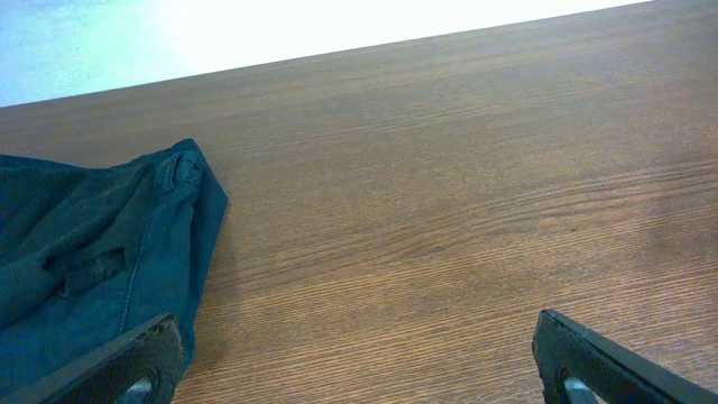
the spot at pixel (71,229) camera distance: 25 cm.
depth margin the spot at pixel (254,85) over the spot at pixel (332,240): 22 cm.
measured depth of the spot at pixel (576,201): 31 cm.
